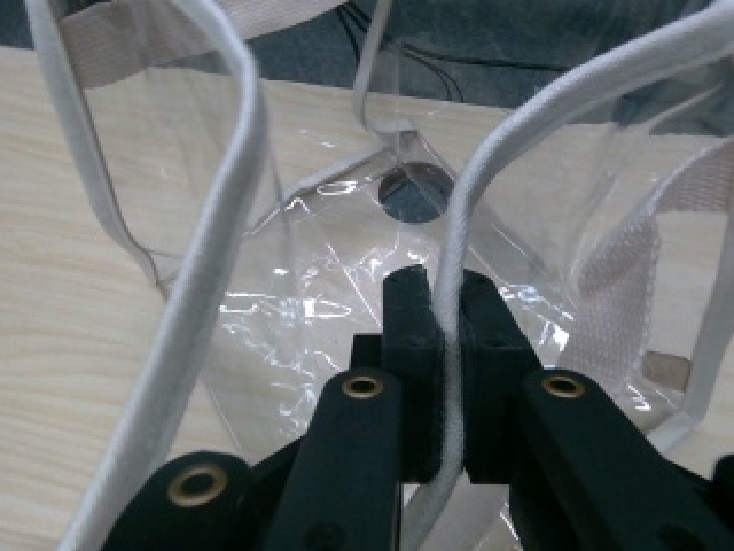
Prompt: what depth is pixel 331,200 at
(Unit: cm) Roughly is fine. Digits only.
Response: 33

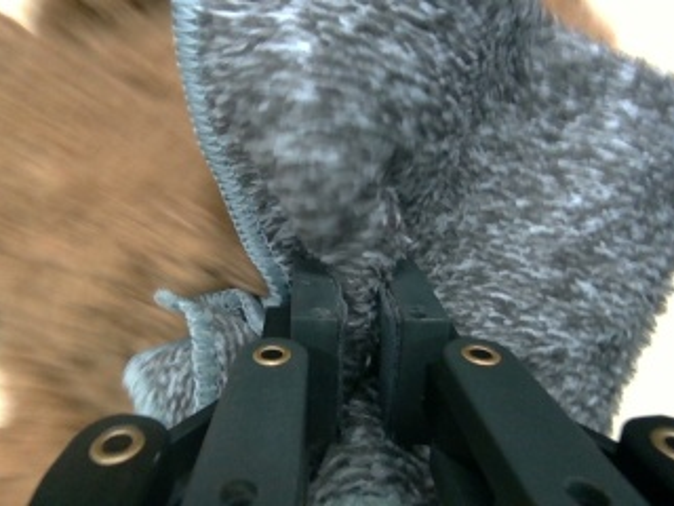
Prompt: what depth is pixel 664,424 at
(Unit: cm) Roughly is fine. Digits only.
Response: 6

